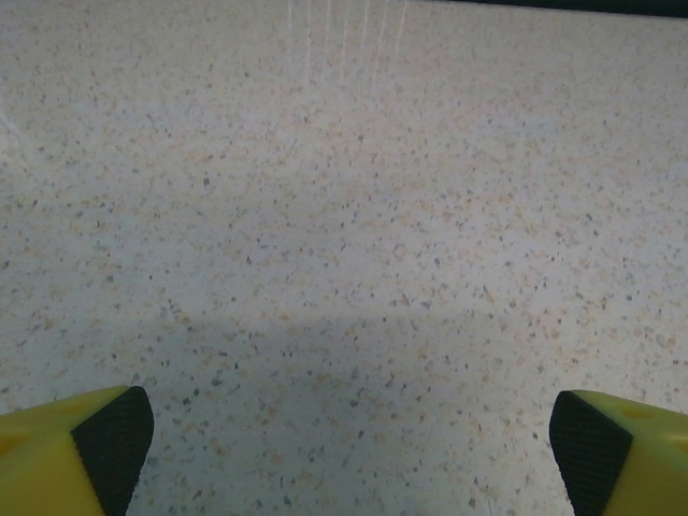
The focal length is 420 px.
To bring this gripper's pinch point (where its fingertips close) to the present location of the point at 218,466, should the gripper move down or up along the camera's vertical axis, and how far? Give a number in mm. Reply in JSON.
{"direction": "down", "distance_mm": 37}

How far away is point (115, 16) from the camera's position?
32.0 centimetres

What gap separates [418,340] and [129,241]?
0.460 ft

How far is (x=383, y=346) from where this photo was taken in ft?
0.574

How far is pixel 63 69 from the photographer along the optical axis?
0.894 ft

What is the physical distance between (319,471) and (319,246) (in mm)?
99

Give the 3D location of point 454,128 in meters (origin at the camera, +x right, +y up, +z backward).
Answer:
(0.072, 0.084, -0.271)

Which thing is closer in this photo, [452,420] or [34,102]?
[452,420]

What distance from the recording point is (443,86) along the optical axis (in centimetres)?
30.0

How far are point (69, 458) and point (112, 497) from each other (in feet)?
0.059

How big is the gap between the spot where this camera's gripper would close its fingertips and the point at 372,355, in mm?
80

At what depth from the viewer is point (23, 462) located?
0.061 meters

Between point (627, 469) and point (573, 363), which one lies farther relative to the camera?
point (573, 363)

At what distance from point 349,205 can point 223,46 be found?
180mm

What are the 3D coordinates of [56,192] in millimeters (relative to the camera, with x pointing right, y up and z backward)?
(-145, 32, -209)

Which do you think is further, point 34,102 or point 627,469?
point 34,102

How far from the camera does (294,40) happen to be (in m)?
0.322

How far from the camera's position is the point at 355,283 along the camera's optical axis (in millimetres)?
193

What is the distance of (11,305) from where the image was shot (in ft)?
0.558

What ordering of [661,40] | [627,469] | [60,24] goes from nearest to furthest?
[627,469], [60,24], [661,40]

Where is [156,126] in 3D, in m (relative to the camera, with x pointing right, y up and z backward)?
(-0.111, 0.078, -0.246)

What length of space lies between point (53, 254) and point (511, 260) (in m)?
0.216

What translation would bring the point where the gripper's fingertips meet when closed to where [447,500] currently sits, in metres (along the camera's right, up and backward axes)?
(0.034, -0.049, -0.050)

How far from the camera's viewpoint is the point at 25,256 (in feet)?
0.606

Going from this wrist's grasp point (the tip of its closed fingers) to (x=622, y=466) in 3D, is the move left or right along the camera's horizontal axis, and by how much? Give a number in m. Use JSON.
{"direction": "right", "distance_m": 0.046}

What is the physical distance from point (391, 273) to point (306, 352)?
0.056 meters

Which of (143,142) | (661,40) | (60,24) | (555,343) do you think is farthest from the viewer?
(661,40)
